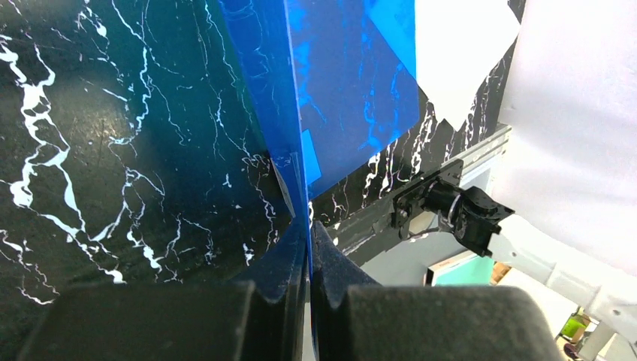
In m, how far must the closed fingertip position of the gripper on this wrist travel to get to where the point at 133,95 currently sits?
0.191

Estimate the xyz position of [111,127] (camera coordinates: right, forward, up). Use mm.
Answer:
(-156, 250, 44)

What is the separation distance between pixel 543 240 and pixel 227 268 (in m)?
0.430

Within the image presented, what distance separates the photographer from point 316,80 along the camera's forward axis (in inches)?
13.90

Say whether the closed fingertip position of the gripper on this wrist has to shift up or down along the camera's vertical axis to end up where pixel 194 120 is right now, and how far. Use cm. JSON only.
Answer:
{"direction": "up", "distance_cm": 7.4}

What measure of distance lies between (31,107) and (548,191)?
0.867 metres

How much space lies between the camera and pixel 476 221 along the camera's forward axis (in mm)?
502

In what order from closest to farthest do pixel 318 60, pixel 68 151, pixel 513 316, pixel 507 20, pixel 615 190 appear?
pixel 513 316 < pixel 68 151 < pixel 318 60 < pixel 507 20 < pixel 615 190

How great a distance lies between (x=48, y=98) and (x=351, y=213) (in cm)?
37.5

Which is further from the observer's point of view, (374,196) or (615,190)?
(615,190)

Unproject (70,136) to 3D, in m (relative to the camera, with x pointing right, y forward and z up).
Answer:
(-0.178, 0.236, 0.035)

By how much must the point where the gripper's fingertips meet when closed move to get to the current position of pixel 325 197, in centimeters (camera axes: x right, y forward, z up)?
(2.0, 28.8, -0.1)

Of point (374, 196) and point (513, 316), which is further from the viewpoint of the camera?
point (374, 196)

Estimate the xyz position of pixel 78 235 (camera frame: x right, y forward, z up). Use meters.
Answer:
(-0.194, 0.265, -0.043)

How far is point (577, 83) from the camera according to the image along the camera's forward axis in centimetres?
59.3

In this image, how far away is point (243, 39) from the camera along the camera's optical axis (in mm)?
280

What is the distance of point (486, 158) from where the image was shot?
2.364ft

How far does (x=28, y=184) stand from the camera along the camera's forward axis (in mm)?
231

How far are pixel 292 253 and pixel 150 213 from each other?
0.799 feet

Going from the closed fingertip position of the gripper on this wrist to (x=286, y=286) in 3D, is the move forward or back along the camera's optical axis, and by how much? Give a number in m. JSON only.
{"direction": "back", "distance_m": 0.078}

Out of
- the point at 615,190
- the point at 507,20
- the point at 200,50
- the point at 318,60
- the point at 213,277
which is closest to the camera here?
the point at 200,50

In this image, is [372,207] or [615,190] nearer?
[372,207]

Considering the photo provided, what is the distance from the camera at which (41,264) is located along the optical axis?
0.257 metres

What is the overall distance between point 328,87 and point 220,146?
14.0 centimetres

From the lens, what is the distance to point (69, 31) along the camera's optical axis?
0.213 metres

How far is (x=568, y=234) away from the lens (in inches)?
27.89

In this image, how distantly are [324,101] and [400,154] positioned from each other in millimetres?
191
